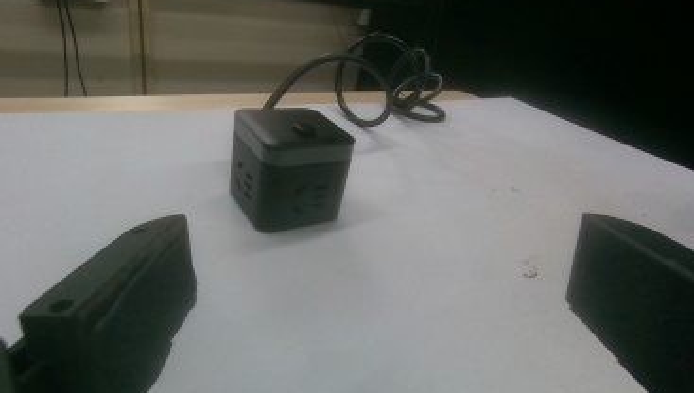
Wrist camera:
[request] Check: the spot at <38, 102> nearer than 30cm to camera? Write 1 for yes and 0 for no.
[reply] 0
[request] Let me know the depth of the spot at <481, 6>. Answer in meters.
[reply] Close to 1.206m.
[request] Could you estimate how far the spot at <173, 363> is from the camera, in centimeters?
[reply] It's roughly 15.7cm from the lens.
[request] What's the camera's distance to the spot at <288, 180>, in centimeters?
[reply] Estimated at 23.1cm.
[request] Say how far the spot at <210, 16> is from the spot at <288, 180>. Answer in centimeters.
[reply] ~137.8cm
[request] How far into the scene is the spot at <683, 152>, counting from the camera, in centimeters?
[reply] Its depth is about 73.5cm.
